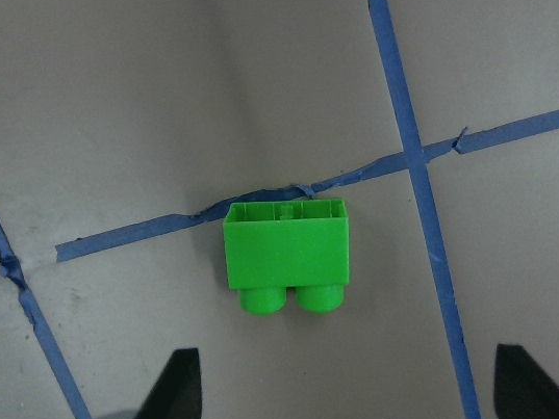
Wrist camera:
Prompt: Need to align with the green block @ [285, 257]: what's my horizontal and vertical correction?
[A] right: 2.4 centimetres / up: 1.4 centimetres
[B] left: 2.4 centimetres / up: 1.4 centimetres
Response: B

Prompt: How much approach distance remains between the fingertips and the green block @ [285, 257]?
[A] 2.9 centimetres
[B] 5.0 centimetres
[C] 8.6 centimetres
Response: C

